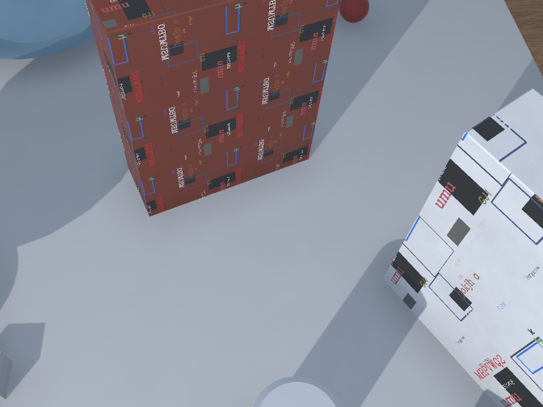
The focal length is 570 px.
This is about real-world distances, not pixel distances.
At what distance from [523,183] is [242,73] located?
20.7cm

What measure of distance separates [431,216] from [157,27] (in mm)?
217

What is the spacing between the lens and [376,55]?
64.1 cm

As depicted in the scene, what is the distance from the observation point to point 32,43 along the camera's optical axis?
60.9cm

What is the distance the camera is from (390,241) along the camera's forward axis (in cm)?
51.7

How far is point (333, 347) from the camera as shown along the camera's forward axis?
0.46m

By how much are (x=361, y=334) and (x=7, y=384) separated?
27.4 cm

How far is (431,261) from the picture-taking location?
1.372ft

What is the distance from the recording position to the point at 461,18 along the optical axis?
26.90 inches

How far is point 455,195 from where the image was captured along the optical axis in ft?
1.18

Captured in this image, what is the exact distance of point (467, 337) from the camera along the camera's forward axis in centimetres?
43.0

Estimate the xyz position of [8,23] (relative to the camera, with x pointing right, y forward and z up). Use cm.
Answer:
(-28.4, 62.3, 19.4)

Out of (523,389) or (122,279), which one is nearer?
(523,389)

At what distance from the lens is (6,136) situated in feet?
1.81

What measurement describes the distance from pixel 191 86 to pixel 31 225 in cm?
20.9

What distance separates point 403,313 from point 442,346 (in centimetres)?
4.0

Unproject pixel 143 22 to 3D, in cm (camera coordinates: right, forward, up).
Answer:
(-7.6, 34.0, 10.7)

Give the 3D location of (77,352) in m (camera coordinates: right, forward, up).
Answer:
(-0.151, 0.447, -0.116)

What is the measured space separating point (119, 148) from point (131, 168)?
0.05 metres
